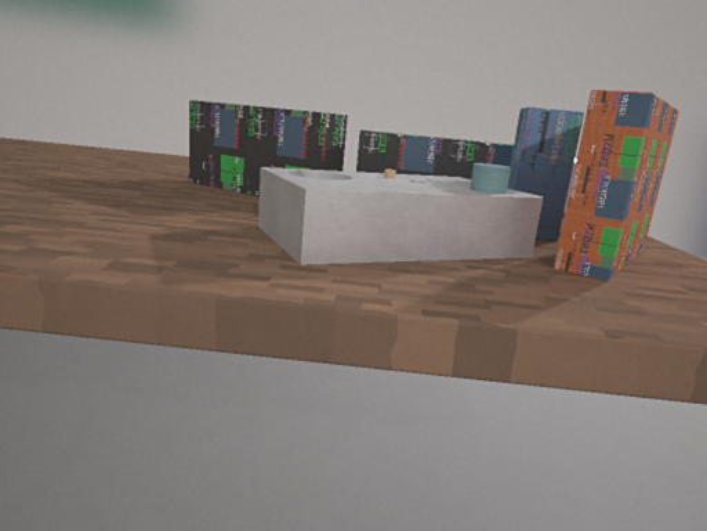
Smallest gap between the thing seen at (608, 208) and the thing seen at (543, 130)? ~1.0 inches
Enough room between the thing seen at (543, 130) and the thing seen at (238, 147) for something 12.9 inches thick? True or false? False
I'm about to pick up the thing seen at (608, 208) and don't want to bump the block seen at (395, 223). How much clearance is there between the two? ~0.9 inches
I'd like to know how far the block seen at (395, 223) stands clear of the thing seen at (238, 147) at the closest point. ~2.9 inches
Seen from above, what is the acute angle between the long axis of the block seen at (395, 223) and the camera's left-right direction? ~24°
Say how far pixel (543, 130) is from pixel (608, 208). ~4.9 inches
